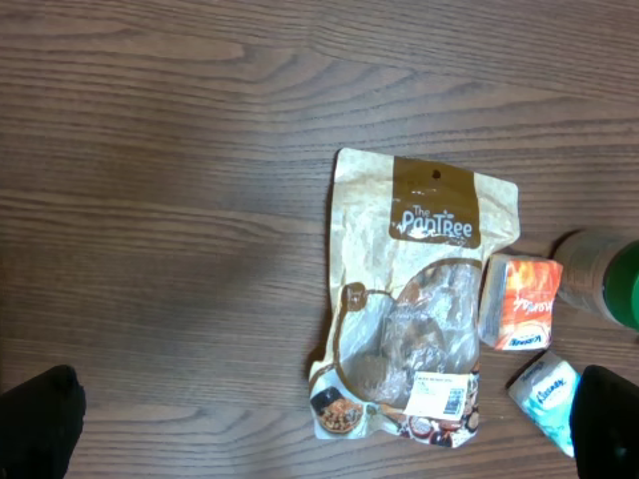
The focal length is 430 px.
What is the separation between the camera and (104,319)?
1.064ft

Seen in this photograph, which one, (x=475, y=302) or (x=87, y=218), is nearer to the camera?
(x=87, y=218)

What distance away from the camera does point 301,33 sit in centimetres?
31.9

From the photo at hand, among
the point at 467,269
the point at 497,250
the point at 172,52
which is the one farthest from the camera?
the point at 497,250

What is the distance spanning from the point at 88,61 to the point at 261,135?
132 millimetres

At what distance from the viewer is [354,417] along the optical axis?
33.4cm

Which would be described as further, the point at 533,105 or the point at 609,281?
the point at 533,105

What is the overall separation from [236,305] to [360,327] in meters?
0.098

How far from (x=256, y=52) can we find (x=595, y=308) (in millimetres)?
316

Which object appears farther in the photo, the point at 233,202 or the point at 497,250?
the point at 497,250

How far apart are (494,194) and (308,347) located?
7.59 inches

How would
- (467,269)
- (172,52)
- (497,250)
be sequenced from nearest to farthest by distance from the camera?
(172,52) < (467,269) < (497,250)

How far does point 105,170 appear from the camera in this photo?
31.0 centimetres

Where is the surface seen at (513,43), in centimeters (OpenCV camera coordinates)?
(15.2, -15.5, 34.4)

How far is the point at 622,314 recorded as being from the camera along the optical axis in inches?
12.03

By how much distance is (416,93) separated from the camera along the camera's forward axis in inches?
13.30

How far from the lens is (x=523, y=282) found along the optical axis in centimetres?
34.0

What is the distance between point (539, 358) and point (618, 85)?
0.238 m

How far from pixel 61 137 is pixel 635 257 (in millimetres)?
412

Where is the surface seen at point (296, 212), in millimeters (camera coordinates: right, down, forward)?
(-18, -21, 335)

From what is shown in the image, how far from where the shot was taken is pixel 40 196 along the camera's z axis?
0.305 meters

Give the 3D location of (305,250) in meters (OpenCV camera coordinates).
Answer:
(-0.011, 0.009, 0.341)

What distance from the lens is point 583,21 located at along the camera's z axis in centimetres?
35.1
